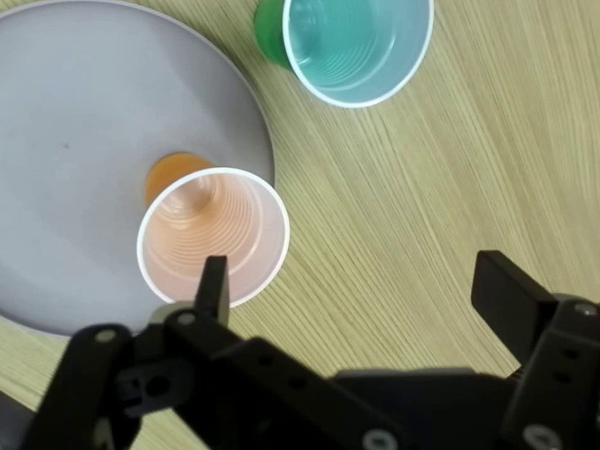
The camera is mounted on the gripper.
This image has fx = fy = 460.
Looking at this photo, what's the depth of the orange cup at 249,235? around 12.3 in
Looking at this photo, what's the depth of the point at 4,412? around 26.6 in
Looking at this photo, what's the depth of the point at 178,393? around 4.5 in
